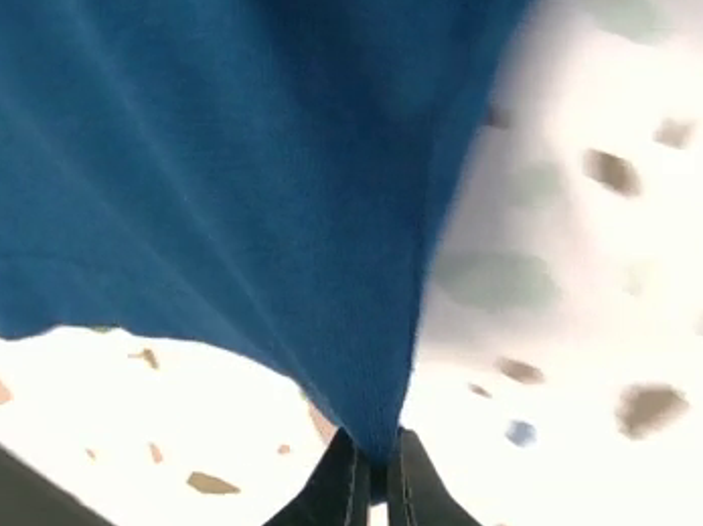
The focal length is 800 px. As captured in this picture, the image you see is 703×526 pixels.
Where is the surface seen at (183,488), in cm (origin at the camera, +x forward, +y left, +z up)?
(25.4, 5.4, -7.3)

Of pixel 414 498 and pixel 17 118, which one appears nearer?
pixel 414 498

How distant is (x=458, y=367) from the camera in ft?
0.59

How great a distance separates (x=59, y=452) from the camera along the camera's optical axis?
0.27m

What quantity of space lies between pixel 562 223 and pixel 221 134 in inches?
2.49

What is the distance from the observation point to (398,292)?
0.15 meters

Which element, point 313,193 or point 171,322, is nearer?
point 313,193

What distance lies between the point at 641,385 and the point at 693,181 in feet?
0.17

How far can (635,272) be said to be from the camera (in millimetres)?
149

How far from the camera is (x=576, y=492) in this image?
19.3 centimetres

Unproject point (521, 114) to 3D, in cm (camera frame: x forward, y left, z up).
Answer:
(13.8, -2.9, 2.5)

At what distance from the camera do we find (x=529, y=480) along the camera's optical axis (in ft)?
0.64

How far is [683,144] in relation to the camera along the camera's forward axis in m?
0.13

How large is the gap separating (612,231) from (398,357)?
0.05 meters

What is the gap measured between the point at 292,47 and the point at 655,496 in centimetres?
13.2

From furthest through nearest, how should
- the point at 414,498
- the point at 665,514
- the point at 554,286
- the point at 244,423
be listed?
the point at 244,423 → the point at 665,514 → the point at 554,286 → the point at 414,498

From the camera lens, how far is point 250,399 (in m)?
0.21

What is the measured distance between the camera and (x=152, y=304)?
195mm

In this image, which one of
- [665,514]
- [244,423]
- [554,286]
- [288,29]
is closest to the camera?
[288,29]

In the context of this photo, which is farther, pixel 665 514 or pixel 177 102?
pixel 665 514

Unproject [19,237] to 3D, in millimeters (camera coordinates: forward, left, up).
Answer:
(196, 80, 6)

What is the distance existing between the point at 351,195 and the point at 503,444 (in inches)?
3.22
